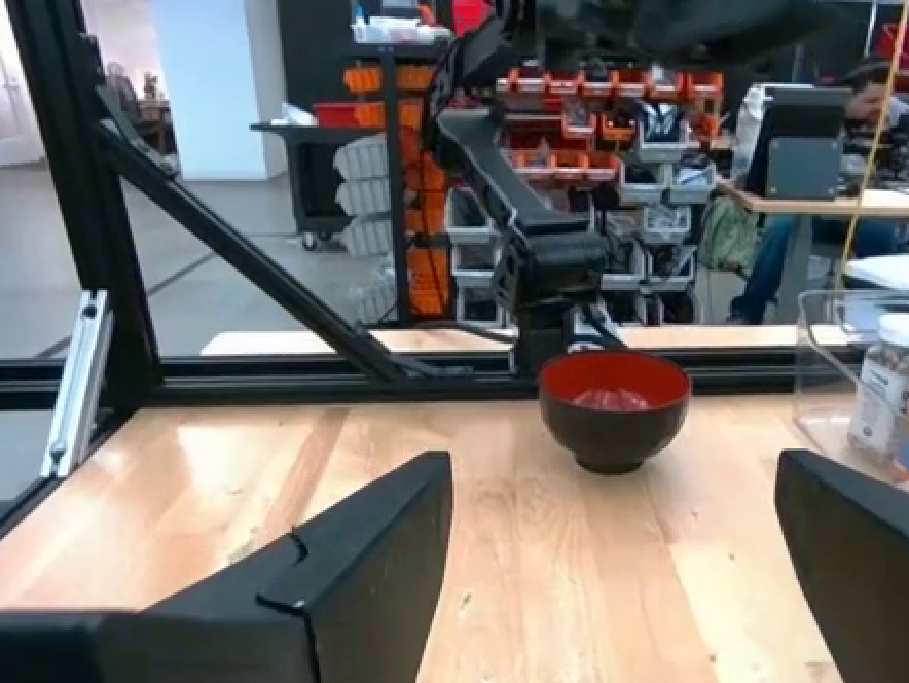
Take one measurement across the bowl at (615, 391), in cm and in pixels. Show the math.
True size: about 10.2 cm
Opposite edges: (541, 412), (685, 412)
Size in pixels = 685 - 541 = 144 px
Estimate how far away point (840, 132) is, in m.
2.10
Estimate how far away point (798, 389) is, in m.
0.57
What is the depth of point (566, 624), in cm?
36.0
